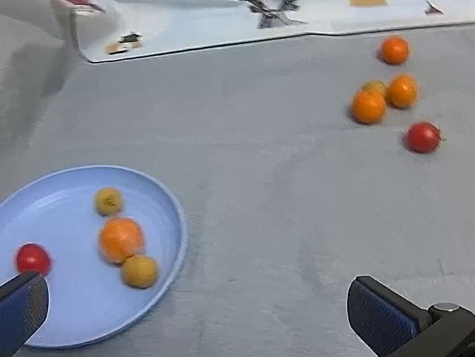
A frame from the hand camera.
**To close the gap between the red tomato at column 33, row 257 and the orange fruit at column 121, row 237 by moving only the red tomato at column 33, row 257, which way should the arm slide it in the image, right or left?**
right

**Sweeping your eyes left to right across the picture, which one do you see second, the red tomato at column 33, row 257 or the orange fruit at column 121, row 237?**
the orange fruit

**If this photo were printed on thin paper and viewed from the front, which side would the light blue plate at column 91, row 304 be on, left or right?**
left

